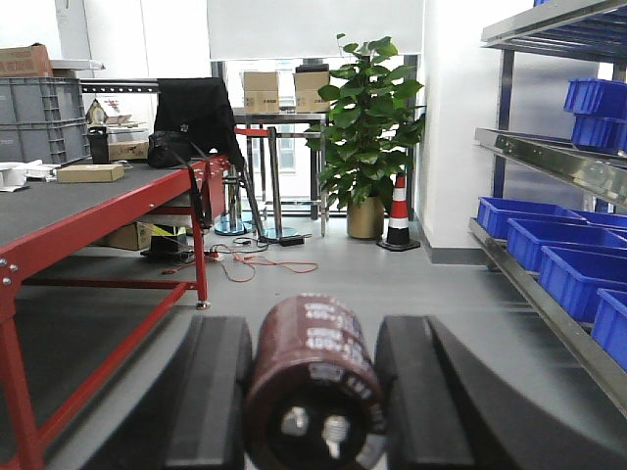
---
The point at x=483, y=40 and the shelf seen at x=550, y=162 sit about 0.9 m from each other.
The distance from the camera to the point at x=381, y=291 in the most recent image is 2.6 m.
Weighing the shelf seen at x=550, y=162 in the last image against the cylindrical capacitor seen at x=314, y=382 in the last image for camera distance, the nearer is the cylindrical capacitor.
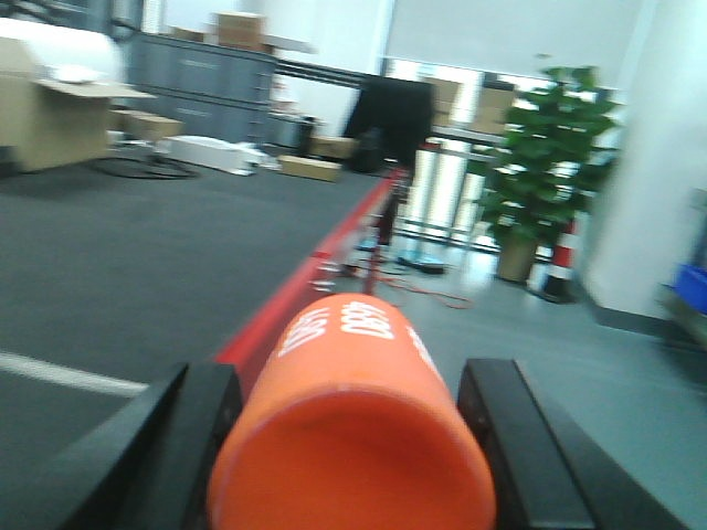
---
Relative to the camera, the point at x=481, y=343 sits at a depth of 2.6 m.
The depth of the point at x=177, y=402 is 0.1 m.
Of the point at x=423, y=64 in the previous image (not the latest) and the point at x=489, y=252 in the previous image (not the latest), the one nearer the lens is the point at x=489, y=252 in the previous image (not the latest).
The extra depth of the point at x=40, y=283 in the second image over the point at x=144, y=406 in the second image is 0.8 m.
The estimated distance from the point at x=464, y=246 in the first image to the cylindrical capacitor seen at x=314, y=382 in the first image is 2.9 m.
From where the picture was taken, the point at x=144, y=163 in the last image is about 2.0 m away.
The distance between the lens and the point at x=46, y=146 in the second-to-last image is 2.3 m.
